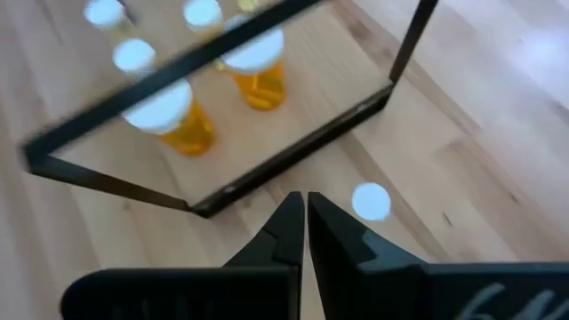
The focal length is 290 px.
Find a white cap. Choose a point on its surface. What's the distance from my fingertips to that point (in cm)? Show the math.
Where the fingertips would meet: at (310, 207), depth ≈ 10.9 cm
White cap: at (196, 16), depth ≈ 21.1 cm
Ahead = object depth - fingertip depth = 21.1 - 10.9 = 10.2 cm
Right of the fingertips ≈ -7.3 cm
Down from the fingertips ≈ -12.2 cm
Distance = √(ahead² + right² + down²) = √(10.2² + (-7.3)² + (-12.2)²) = 17.5 cm
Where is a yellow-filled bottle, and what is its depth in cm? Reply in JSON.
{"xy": [253, 61], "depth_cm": 18.6}
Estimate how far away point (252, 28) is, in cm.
10.4
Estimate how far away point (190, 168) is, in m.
0.242
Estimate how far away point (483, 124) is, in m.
0.266
